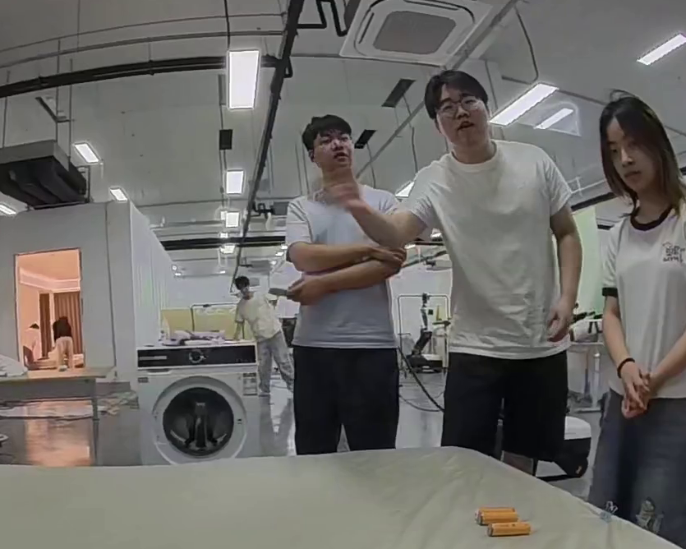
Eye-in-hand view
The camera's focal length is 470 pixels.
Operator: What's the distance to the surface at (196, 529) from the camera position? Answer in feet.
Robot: around 2.2 feet
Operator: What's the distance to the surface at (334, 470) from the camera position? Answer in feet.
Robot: around 3.4 feet
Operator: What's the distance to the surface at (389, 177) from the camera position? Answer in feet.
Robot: around 35.1 feet
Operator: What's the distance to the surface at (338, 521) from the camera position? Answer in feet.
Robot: around 2.4 feet
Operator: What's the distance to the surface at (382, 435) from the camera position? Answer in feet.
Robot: around 5.4 feet
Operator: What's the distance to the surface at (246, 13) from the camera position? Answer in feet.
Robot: around 19.9 feet
